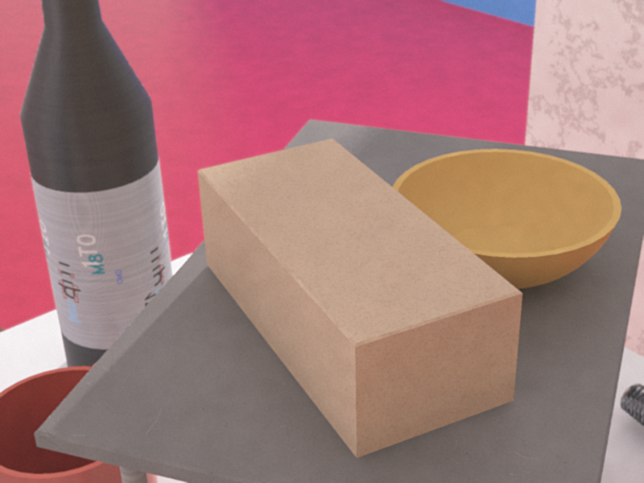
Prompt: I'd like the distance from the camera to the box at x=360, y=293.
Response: 351 millimeters

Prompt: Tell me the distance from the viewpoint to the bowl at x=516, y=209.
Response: 477 millimeters

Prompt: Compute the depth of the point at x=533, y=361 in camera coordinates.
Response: 394 millimeters

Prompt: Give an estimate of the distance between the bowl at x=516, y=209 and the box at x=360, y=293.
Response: 151 millimeters

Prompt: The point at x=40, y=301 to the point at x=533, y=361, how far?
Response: 2212 millimeters

